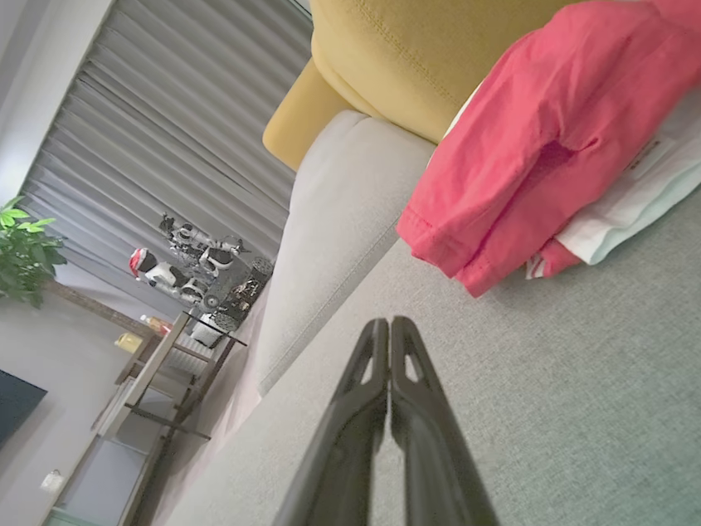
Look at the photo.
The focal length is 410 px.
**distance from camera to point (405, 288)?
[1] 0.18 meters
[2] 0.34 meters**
2

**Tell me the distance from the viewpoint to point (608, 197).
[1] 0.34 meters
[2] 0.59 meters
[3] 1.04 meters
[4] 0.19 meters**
4

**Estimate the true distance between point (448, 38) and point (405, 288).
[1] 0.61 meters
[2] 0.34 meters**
2

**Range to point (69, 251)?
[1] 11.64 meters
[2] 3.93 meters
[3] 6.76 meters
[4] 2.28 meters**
2

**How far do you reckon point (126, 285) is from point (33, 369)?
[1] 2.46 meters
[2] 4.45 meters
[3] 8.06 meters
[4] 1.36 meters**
4

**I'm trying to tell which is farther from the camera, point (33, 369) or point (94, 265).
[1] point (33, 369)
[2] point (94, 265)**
2

